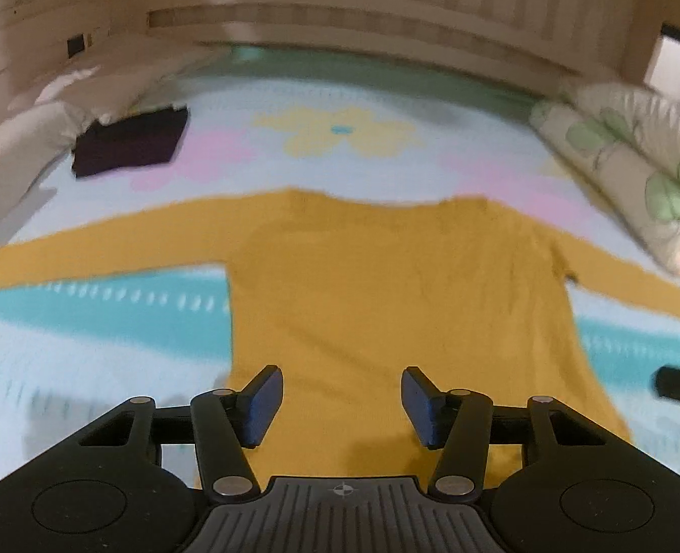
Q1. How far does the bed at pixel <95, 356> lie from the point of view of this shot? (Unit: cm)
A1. 28.8 cm

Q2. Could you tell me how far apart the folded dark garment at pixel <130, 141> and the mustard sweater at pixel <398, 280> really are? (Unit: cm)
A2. 53.3 cm

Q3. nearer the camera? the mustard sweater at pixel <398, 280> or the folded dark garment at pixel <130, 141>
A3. the mustard sweater

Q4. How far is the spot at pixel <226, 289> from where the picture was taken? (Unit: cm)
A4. 36.9 cm

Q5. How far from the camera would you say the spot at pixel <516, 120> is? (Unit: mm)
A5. 914 mm

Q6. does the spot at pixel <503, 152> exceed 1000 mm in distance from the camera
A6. no

